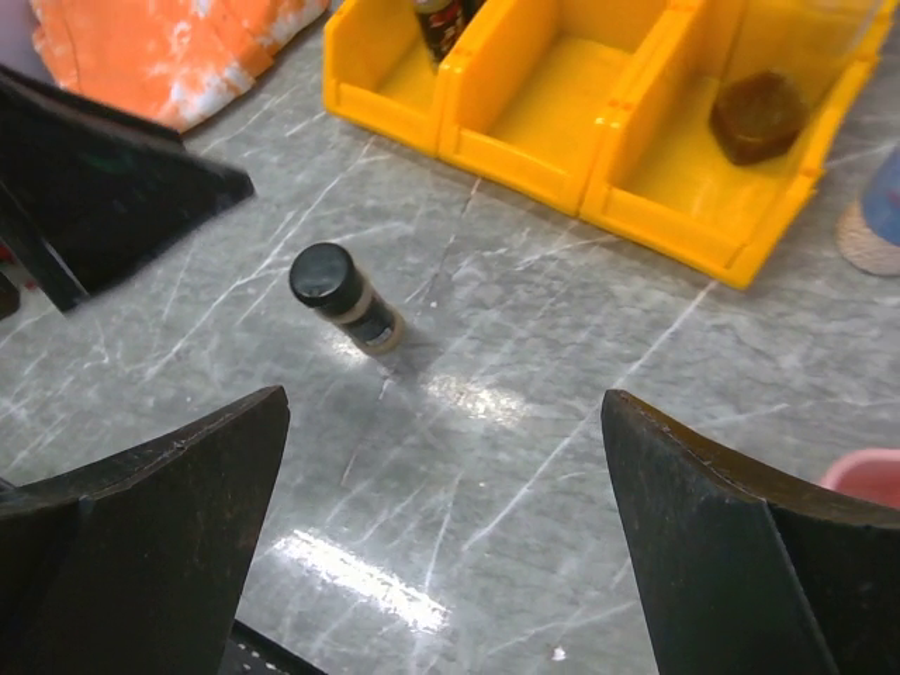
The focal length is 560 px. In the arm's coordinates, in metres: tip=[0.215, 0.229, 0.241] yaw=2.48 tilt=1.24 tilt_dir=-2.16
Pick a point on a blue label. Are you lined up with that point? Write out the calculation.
Blue label: at (879, 200)
Spot straight below the gripper: (535, 483)
Error right in the image ≈ 0.213 m
Error up in the image ≈ 0.149 m
Image right, in the arm's axes = (cos(yaw), sin(yaw)) = (cos(2.48), sin(2.48)) = (-0.789, 0.614)
Image up, in the arm's axes = (-sin(yaw), cos(yaw)) = (-0.614, -0.789)
Move = error right × image right + error up × image up = 0.213 × (-0.789, 0.614) + 0.149 × (-0.614, -0.789) = (-0.260, 0.013) m
Goal = tip + move = (0.215, 0.229) + (-0.260, 0.013) = (-0.045, 0.242) m
Length of the move = √((-0.260)² + 0.013²) = 0.260 m
Lined up (within 0.02 m)? 0.260 ≥ 0.02, so no
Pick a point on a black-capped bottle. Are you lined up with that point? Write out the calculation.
Black-capped bottle: at (329, 284)
Spot straight below the gripper: (535, 483)
Error right in the image ≈ -0.101 m
Error up in the image ≈ 0.102 m
Image right, in the arm's axes = (cos(yaw), sin(yaw)) = (cos(2.48), sin(2.48)) = (-0.789, 0.614)
Image up, in the arm's axes = (-sin(yaw), cos(yaw)) = (-0.614, -0.789)
Move = error right × image right + error up × image up = -0.101 × (-0.789, 0.614) + 0.102 × (-0.614, -0.789) = (0.017, -0.142) m
Goal = tip + move = (0.215, 0.229) + (0.017, -0.142) = (0.232, 0.087) m
Length of the move = √(0.017² + (-0.142)²) = 0.143 m
Lined up (within 0.02 m)? 0.143 ≥ 0.02, so no
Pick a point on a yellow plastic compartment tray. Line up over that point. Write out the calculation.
Yellow plastic compartment tray: at (570, 101)
Spot straight below the gripper: (535, 483)
Error right in the image ≈ 0.043 m
Error up in the image ≈ 0.302 m
Image right, in the arm's axes = (cos(yaw), sin(yaw)) = (cos(2.48), sin(2.48)) = (-0.789, 0.614)
Image up, in the arm's axes = (-sin(yaw), cos(yaw)) = (-0.614, -0.789)
Move = error right × image right + error up × image up = 0.043 × (-0.789, 0.614) + 0.302 × (-0.614, -0.789) = (-0.219, -0.212) m
Goal = tip + move = (0.215, 0.229) + (-0.219, -0.212) = (-0.004, 0.017) m
Length of the move = √((-0.219)² + (-0.212)²) = 0.305 m
Lined up before moving (within 0.02 m)? 0.305 ≥ 0.02, so no
